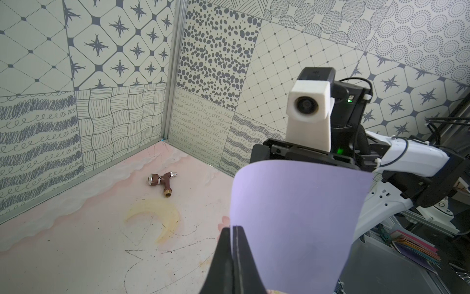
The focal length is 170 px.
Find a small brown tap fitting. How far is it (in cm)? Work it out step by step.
Position in the image: (155, 180)
Edges: (148, 177), (169, 184)
Span in pixels = √((169 - 148)² + (184 - 177)²) = 22 px
True span ≈ 7.5 cm
Distance = focal length · true span / span in pixels = 170 · 7.5 / 22 = 58.0 cm
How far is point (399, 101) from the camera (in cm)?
55.7
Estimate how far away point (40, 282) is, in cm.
32.8
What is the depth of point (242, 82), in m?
0.699
